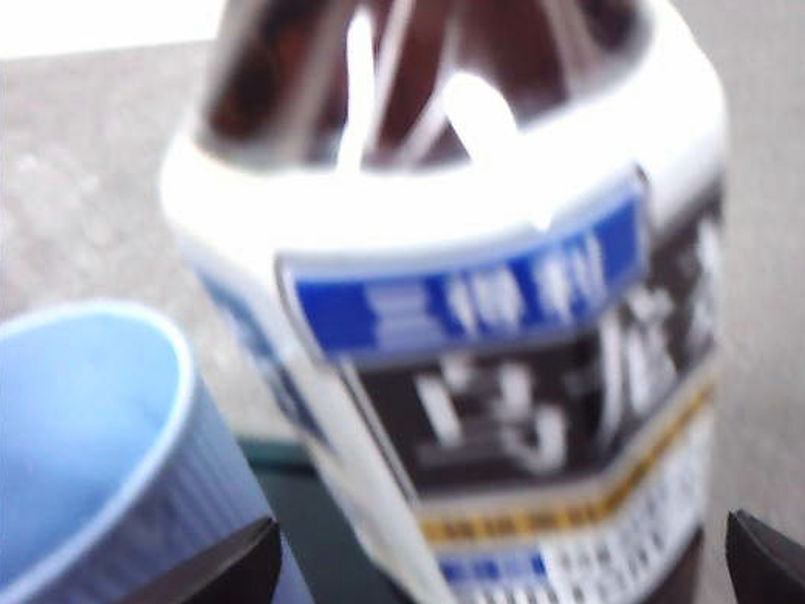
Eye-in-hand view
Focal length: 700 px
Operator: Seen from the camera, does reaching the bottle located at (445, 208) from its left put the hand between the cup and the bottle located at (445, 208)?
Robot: yes
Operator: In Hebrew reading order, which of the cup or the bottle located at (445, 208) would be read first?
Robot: the bottle
